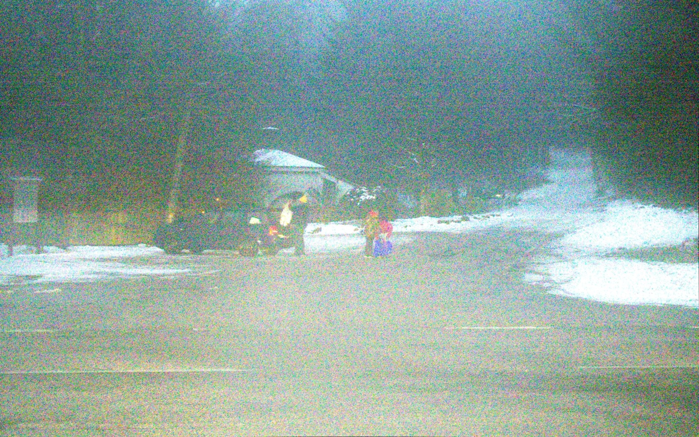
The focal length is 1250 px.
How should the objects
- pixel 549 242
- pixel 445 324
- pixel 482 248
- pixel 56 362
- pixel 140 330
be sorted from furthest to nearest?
pixel 549 242 → pixel 482 248 → pixel 445 324 → pixel 140 330 → pixel 56 362

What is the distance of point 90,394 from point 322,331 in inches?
199

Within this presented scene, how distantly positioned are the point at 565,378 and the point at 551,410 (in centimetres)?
157

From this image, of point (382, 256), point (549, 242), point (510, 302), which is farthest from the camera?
point (549, 242)

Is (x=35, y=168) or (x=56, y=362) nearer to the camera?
(x=56, y=362)

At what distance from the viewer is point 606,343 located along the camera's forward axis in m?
13.6

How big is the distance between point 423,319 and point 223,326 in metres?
2.69

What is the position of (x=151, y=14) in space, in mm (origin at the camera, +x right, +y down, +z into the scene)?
(-5982, -6076, 38236)

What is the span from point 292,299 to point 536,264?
14242 mm

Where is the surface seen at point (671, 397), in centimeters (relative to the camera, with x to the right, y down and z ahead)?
(252, 142, 973)

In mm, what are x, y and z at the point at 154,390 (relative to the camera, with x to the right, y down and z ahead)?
(-1551, 1411, 10024)

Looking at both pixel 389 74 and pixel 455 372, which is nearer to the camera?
pixel 455 372

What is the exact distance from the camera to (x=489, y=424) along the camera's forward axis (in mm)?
8619

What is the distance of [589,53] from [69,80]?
15.9m

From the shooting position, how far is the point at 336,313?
1745 centimetres

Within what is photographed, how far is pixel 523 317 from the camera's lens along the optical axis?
1693 centimetres

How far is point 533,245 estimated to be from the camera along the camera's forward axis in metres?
42.4

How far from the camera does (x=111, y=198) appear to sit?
4107cm

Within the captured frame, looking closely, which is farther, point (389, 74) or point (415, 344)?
point (389, 74)

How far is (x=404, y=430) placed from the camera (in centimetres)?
833

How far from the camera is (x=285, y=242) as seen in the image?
3628cm

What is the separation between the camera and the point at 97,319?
16.2 meters

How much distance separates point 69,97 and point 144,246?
5.83 metres
